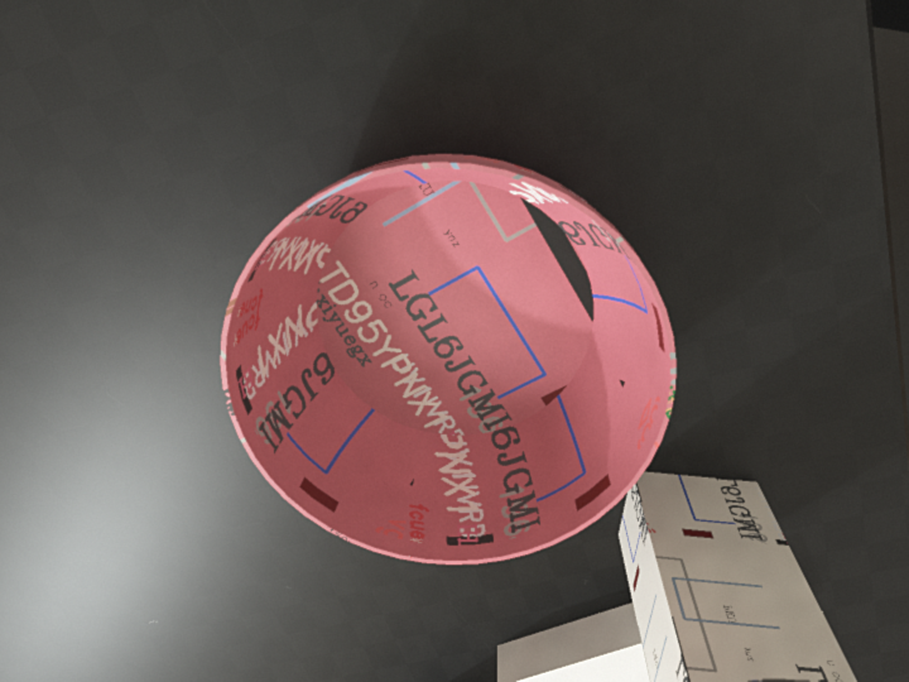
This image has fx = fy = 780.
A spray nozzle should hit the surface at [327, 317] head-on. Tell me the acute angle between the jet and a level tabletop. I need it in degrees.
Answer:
90
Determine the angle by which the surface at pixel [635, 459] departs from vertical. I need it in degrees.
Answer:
4
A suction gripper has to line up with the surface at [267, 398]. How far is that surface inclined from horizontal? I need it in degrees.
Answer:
77
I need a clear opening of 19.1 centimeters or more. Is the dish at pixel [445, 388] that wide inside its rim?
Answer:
No.
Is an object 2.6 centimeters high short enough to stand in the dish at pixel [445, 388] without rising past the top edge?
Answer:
Yes.
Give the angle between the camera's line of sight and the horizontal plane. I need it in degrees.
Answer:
64
